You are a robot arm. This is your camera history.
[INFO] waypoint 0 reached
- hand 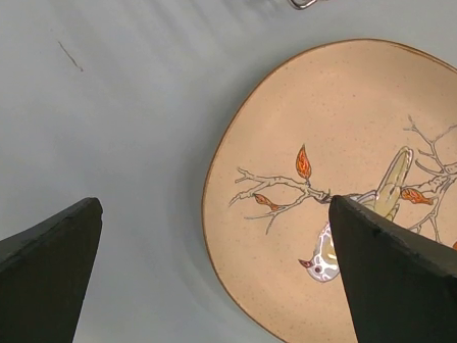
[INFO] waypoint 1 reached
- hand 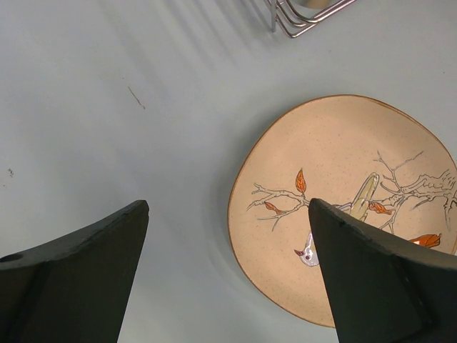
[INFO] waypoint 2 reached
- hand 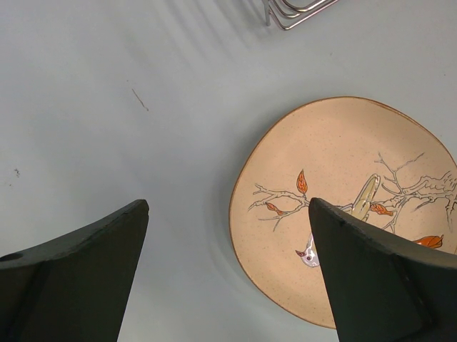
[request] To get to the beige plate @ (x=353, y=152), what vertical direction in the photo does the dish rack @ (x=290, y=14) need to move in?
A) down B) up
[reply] A)
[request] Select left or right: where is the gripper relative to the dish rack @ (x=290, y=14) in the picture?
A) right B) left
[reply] B)
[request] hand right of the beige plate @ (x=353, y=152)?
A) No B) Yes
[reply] A)
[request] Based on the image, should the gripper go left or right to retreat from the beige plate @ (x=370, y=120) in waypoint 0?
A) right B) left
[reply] B)
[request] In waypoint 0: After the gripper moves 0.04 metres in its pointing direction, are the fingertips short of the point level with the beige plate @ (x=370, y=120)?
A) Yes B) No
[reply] A)
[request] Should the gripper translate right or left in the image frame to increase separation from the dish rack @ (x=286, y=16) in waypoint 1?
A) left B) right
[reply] A)
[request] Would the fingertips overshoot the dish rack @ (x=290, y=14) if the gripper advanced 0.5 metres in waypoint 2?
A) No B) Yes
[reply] B)
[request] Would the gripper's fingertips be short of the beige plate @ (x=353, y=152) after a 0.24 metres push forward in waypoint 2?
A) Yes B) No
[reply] B)
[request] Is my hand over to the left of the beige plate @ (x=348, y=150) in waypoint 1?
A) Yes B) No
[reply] A)
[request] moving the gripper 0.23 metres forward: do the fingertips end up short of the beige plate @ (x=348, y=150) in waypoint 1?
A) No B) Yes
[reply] A)
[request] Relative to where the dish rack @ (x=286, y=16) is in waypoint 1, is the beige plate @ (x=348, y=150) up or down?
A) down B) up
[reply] A)
